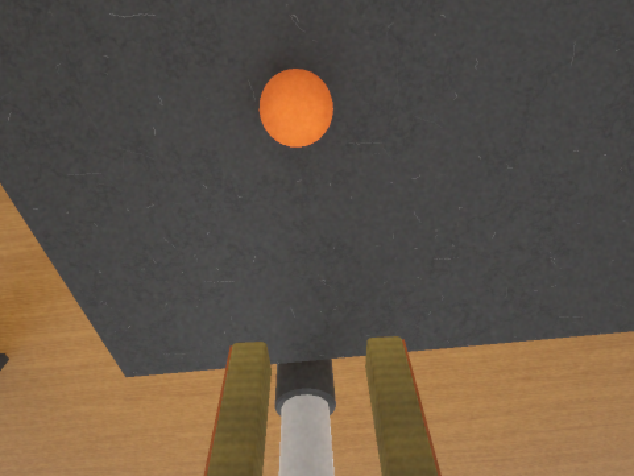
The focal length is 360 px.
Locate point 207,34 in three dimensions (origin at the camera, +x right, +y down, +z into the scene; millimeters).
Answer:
(-83, -154, 272)

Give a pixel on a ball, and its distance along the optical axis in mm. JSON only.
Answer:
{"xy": [295, 107], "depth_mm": 251}

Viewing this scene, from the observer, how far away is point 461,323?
466 mm

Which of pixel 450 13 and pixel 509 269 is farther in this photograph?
pixel 509 269

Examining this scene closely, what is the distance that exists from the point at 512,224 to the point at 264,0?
315 millimetres

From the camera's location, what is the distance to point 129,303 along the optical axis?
1.381 feet

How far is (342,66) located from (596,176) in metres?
0.271

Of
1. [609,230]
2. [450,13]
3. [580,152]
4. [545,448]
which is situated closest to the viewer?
[450,13]

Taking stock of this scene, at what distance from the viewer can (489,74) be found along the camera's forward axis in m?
0.298

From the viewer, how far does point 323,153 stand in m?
0.329

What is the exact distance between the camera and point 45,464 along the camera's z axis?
2.034m

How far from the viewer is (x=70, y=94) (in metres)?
0.290

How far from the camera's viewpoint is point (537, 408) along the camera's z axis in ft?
6.263

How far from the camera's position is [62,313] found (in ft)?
4.529

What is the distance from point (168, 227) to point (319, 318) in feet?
0.686

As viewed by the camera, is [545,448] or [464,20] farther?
[545,448]

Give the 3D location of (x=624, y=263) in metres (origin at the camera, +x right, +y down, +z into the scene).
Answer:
(0.353, 0.029, 0.420)

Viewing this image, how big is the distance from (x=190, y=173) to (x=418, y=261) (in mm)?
258
